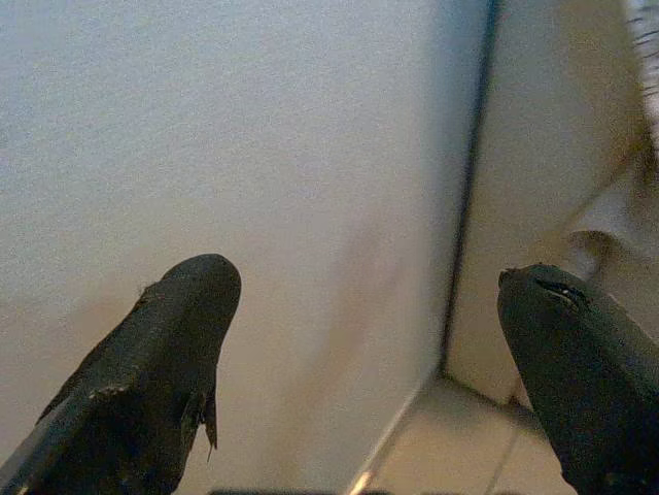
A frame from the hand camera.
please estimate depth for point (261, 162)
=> 10.1 in
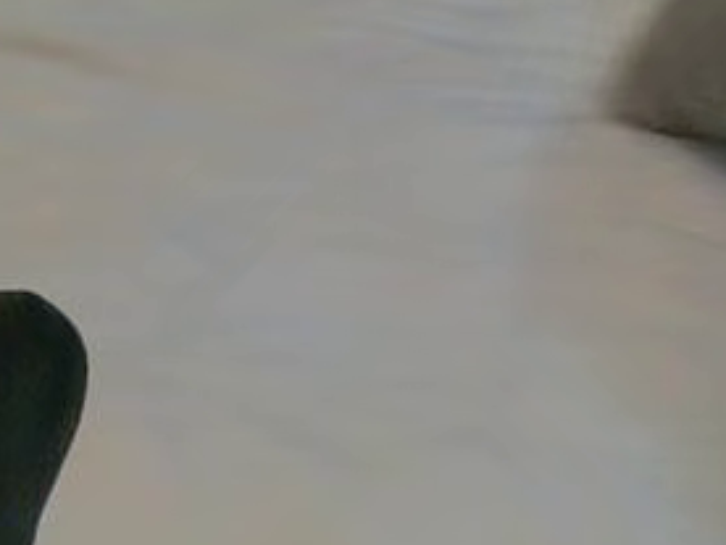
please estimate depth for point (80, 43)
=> 21.8 in
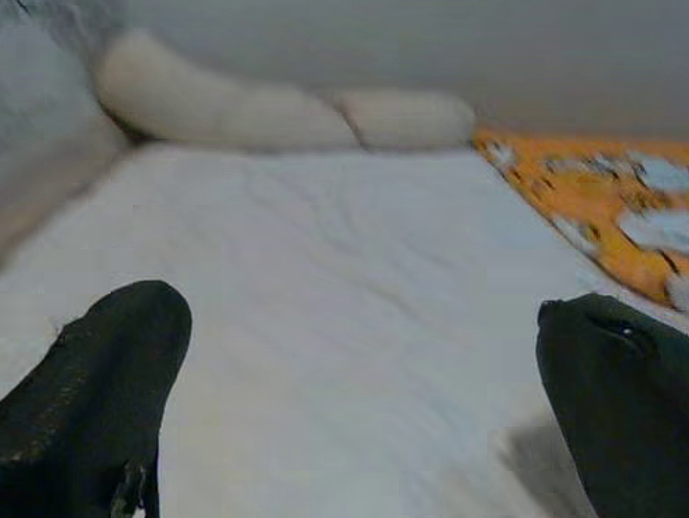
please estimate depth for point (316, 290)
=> 25.1 in
